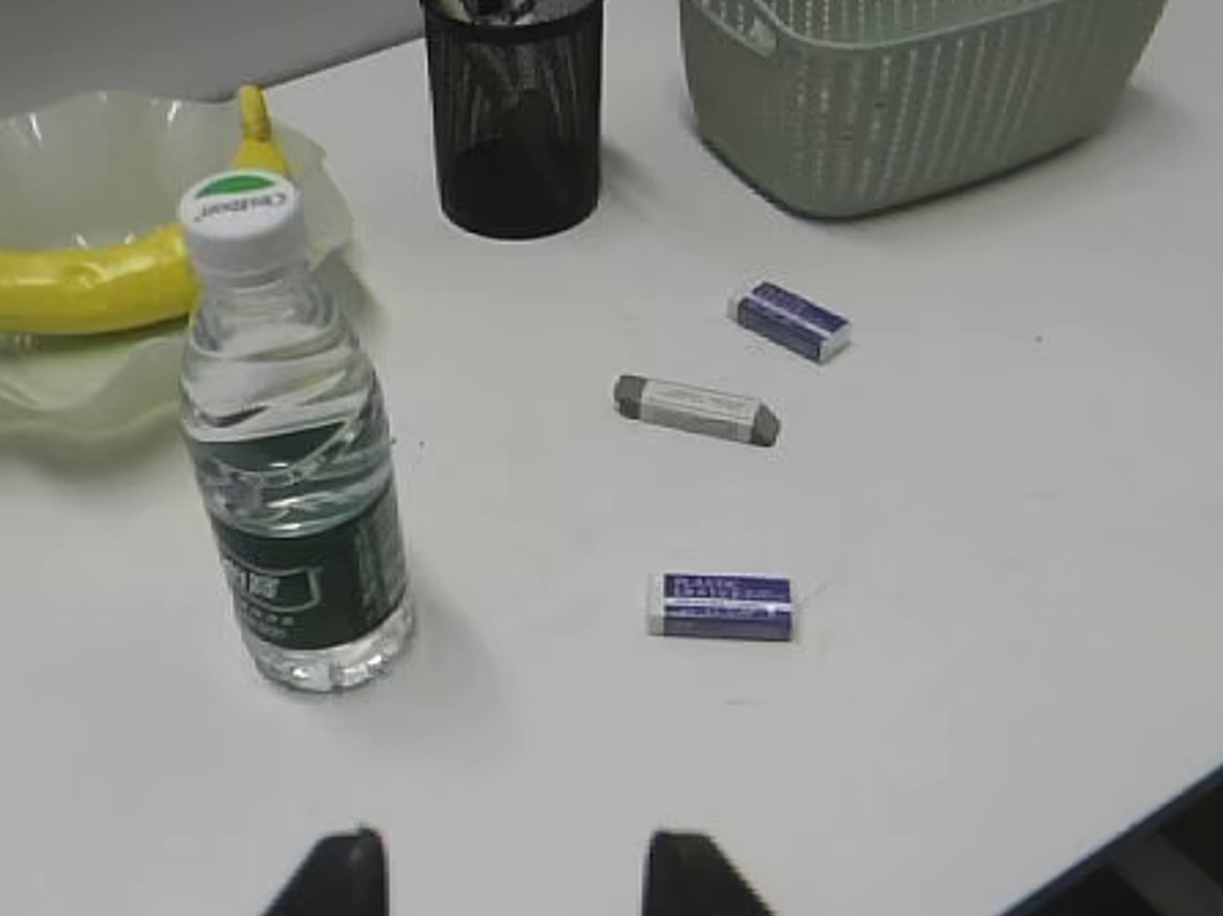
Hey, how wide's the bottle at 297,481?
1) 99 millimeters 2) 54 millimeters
2
